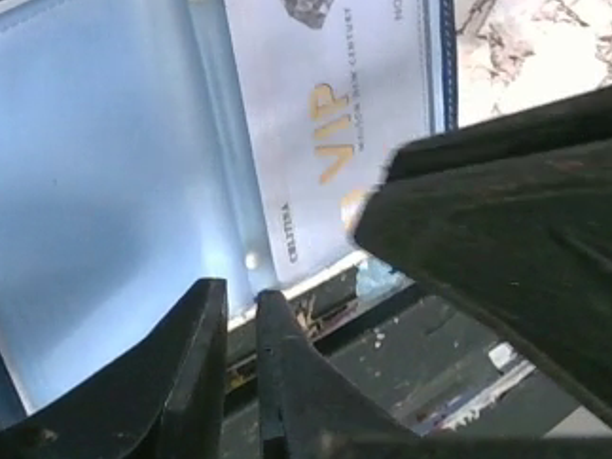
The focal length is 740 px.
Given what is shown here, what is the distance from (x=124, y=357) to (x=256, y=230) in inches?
3.25

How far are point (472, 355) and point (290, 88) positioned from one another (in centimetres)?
16.8

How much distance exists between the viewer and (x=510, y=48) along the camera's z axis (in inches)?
9.45

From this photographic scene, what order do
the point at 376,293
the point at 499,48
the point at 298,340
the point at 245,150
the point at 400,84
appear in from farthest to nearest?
the point at 376,293, the point at 499,48, the point at 400,84, the point at 245,150, the point at 298,340

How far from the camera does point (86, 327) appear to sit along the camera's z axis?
0.16 meters

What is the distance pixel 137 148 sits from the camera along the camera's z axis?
154mm

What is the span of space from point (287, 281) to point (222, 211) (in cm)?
3.3

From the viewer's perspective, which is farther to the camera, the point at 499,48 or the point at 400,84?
the point at 499,48

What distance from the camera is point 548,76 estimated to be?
0.26m

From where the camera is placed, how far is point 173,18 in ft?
0.48

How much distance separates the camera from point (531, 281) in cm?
12.5

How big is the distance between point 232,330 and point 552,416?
21.1cm

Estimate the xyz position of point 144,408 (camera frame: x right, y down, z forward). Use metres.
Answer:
(-0.018, 0.020, 0.084)

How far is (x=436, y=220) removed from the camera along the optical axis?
12.6cm

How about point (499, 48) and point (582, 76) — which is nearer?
point (499, 48)

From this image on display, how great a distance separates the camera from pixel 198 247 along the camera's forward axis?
17.4 cm

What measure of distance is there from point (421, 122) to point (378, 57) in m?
0.03

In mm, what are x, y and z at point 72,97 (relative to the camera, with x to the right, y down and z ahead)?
(-45, -25, 140)

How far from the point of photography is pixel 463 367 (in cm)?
30.0

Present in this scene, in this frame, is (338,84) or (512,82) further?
(512,82)

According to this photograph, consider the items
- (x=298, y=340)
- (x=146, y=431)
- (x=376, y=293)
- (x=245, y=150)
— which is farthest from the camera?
(x=376, y=293)

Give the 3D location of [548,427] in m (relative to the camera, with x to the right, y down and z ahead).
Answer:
(0.116, 0.095, 0.364)

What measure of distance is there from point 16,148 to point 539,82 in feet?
0.61
